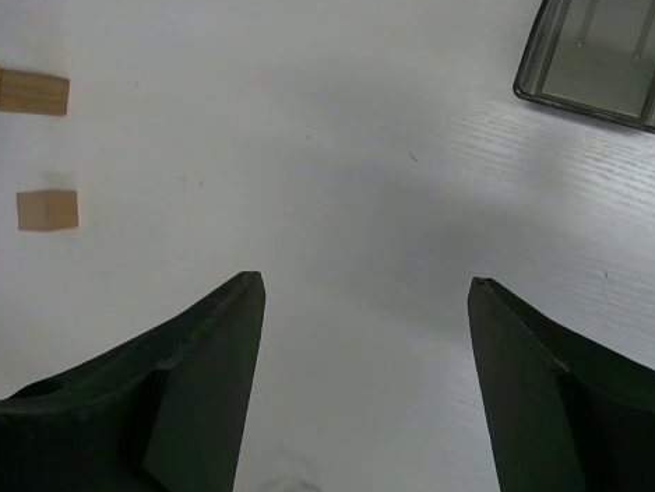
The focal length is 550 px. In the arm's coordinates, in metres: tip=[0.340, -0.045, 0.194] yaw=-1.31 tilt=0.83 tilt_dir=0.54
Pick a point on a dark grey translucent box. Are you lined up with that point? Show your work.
Dark grey translucent box: at (617, 49)
Spot straight below the gripper: (462, 222)
Error right in the picture ≈ 0.089 m
Error up in the picture ≈ 0.101 m
Picture right, in the arm's axes = (cos(yaw), sin(yaw)) = (cos(-1.31), sin(-1.31)) = (0.258, -0.966)
Picture up, in the arm's axes = (-sin(yaw), cos(yaw)) = (0.966, 0.258)
Move = error right × picture right + error up × picture up = 0.089 × (0.258, -0.966) + 0.101 × (0.966, 0.258) = (0.121, -0.060) m
Target = tip + move = (0.340, -0.045) + (0.121, -0.060) = (0.461, -0.105) m
Distance to move = √(0.121² + (-0.060)²) = 0.135 m
Lined up (within 0.02 m)? 0.135 ≥ 0.02, so no
